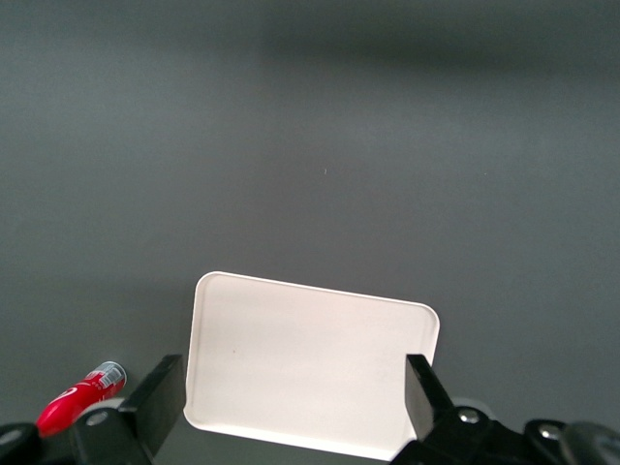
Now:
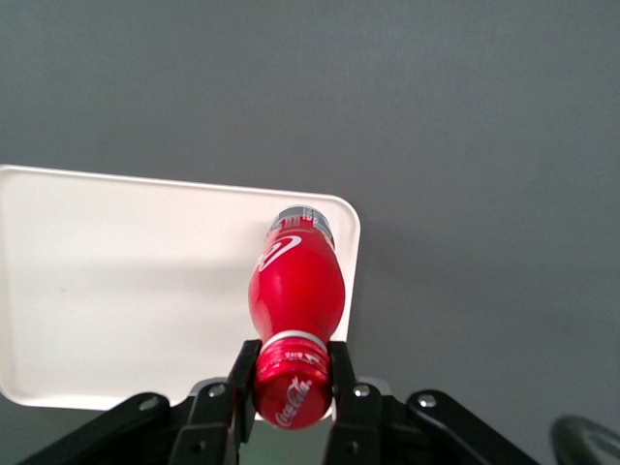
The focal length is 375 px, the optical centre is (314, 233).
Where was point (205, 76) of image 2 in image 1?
[344, 222]
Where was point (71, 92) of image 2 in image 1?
[259, 228]
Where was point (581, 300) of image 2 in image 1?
[605, 389]
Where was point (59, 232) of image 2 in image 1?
[238, 314]
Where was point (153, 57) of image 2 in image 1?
[313, 210]
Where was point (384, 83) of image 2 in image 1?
[460, 231]
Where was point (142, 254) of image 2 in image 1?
[290, 332]
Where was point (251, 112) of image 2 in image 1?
[371, 246]
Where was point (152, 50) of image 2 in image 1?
[313, 206]
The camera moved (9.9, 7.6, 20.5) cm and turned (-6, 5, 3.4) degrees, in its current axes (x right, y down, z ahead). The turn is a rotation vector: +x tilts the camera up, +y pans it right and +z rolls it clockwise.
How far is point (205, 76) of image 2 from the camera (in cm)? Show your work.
In image 1: (344, 222)
Lens distortion: small
With the camera's turn undone = (344, 222) rotated by (6, -5, -3.4) degrees = (309, 182)
Shift in y = 182 − 76 = 106 px
Pixels from centre = 182 − 233 = -51 px
Depth = (focal length × move down − pixels from centre × move ahead) ÷ shift = (375 × 7.6 − (-51) × 20.5) ÷ 106 = (2850 − (-1045.5)) ÷ 106 = 3895.5 ÷ 106 = 36.8 cm
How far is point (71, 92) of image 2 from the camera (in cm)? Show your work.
In image 1: (259, 228)
Lens distortion: small
With the camera's turn undone = (259, 228) rotated by (6, -5, -3.4) degrees = (223, 192)
Shift in x = 223 − 71 = 152 px
Pixels from centre = 223 − 314 = -91 px
Depth = (focal length × move right − pixels from centre × move ahead) ÷ shift = (375 × 9.9 − (-91) × 20.5) ÷ 152 = (3712.5 − (-1865.5)) ÷ 152 = 5578 ÷ 152 = 36.7 cm
